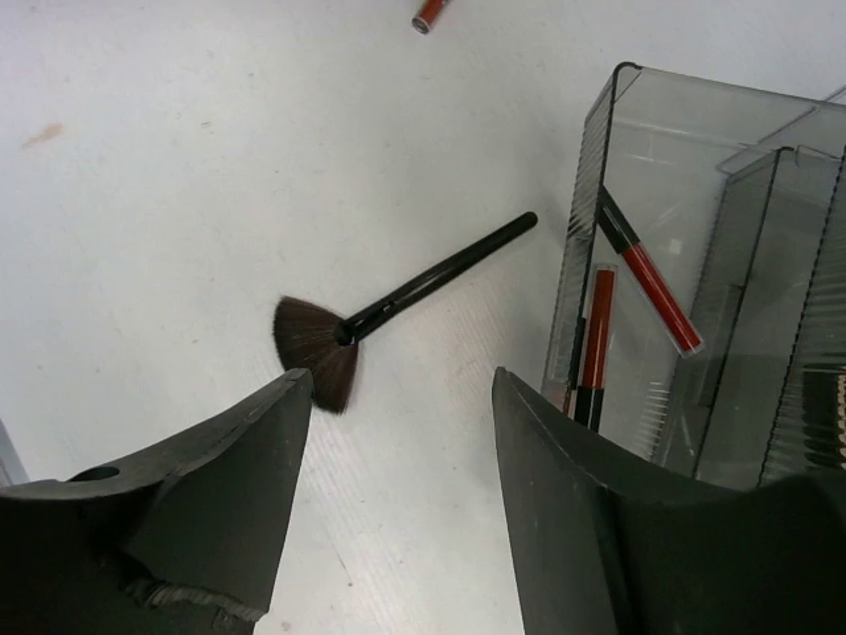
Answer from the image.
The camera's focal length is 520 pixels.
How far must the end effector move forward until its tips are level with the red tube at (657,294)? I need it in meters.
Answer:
around 0.109m
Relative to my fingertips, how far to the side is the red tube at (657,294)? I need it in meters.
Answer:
right by 0.133m
